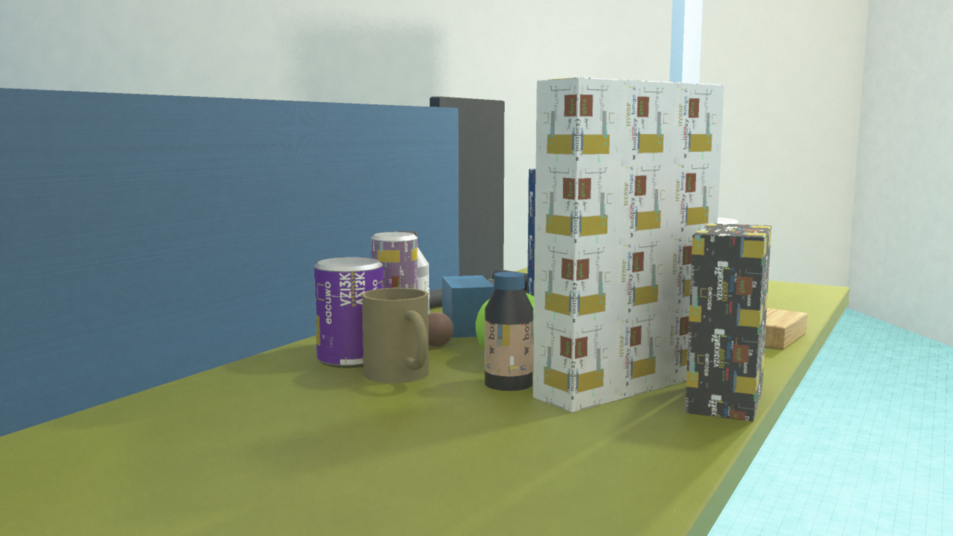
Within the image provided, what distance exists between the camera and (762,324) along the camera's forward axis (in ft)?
2.477

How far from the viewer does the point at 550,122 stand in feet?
2.438

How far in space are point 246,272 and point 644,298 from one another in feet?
2.096

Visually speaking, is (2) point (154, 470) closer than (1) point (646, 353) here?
Yes

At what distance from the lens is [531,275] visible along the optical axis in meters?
1.062

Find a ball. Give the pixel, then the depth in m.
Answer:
(439, 329), 0.970 m

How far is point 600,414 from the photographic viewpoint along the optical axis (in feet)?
2.476

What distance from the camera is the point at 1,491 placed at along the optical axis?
23.34 inches

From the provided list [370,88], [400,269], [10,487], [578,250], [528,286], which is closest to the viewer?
[10,487]

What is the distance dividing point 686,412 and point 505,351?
0.178m

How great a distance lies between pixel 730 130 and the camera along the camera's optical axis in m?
4.635

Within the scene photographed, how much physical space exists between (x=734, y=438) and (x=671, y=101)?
31.0 centimetres

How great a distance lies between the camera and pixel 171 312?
3.592 feet

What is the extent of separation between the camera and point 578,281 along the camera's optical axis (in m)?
0.741

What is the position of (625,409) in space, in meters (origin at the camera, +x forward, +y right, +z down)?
(0.767, 0.135, 0.129)

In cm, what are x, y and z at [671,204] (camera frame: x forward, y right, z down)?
(80.2, 18.6, -6.1)

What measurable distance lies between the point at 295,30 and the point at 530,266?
11.674 ft

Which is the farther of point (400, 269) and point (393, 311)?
point (400, 269)
